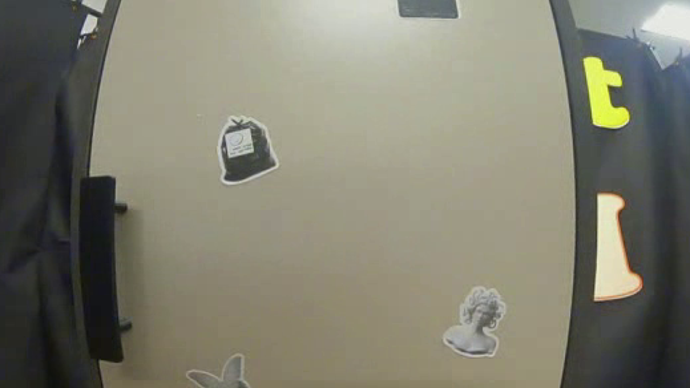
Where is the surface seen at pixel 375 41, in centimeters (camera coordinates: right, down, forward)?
(2.0, -12.0, 27.6)

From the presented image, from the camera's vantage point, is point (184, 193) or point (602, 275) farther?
point (602, 275)

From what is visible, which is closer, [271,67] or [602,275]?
[271,67]

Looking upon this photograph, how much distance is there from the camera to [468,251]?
252 millimetres

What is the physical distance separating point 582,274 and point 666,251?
30.13 inches

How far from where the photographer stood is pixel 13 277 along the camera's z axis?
0.73 metres

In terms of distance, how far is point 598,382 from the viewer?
795 millimetres

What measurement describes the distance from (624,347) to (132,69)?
3.525 ft

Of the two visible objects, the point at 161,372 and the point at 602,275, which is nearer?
the point at 161,372

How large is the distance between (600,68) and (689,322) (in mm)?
827

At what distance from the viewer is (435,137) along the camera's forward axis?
0.863 feet

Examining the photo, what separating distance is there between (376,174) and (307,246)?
68 mm

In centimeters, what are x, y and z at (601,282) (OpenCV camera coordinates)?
(65.1, 23.1, 91.5)

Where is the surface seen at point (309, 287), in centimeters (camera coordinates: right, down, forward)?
(-2.3, 6.8, 26.6)

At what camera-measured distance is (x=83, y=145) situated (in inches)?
11.72

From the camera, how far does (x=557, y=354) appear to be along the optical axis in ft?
0.77

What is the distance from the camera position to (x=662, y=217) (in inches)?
30.82

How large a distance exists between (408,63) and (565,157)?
12.3cm

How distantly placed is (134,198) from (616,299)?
103.0 cm

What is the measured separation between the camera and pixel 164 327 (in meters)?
0.28

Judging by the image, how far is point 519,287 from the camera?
244 millimetres
